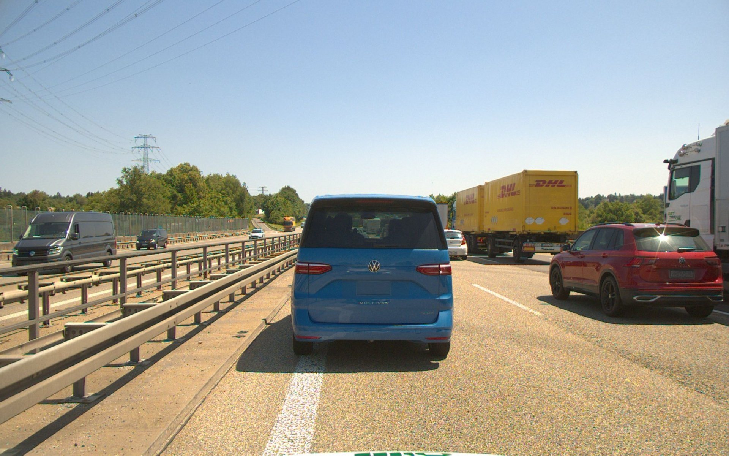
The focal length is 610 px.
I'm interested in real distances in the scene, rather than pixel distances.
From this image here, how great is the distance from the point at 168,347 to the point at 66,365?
333cm

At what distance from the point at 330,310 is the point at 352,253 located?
0.63 meters

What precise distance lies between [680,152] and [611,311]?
18.9ft

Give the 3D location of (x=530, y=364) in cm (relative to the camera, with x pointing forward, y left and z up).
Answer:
(693, -181, -152)

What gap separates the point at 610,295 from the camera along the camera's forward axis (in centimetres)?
1110

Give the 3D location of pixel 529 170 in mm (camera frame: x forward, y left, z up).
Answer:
(27639, -7190, 2295)

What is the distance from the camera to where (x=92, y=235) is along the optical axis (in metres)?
27.6

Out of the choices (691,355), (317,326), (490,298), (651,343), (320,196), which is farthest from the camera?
(490,298)

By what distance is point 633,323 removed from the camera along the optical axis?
33.1ft

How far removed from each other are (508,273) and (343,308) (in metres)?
15.2

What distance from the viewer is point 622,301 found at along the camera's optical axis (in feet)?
35.1

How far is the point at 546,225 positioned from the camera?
27.7 meters

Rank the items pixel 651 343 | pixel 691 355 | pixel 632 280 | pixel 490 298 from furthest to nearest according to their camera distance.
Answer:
pixel 490 298, pixel 632 280, pixel 651 343, pixel 691 355

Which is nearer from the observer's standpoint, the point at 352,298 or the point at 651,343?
the point at 352,298

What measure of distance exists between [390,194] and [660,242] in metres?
5.62

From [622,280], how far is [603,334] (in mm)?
1939

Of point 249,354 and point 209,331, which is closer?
point 249,354

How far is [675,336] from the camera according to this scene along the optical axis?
890 cm

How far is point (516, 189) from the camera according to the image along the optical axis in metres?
28.6

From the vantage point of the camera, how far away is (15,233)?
4375 centimetres

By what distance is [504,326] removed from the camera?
9584mm

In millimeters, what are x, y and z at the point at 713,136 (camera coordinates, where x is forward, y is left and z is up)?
(13717, -7671, 1870)

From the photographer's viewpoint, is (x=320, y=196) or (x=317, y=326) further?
(x=320, y=196)
